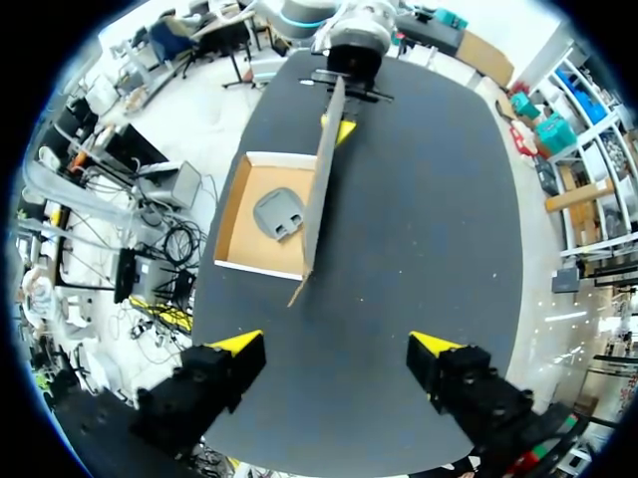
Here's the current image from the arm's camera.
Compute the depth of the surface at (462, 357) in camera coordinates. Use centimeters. The surface at (462, 357) sits about 6.4 cm away.
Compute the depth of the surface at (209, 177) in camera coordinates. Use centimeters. The surface at (209, 177) sits about 103.3 cm away.
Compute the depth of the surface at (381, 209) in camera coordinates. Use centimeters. The surface at (381, 209) sits about 35.2 cm away.
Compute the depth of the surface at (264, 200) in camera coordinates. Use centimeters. The surface at (264, 200) sits about 33.3 cm away.
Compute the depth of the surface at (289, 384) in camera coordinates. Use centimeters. The surface at (289, 384) sits about 30.0 cm away.
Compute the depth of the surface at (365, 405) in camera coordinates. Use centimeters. The surface at (365, 405) sits about 30.0 cm away.
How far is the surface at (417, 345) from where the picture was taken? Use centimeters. Roughly 8.8 cm.
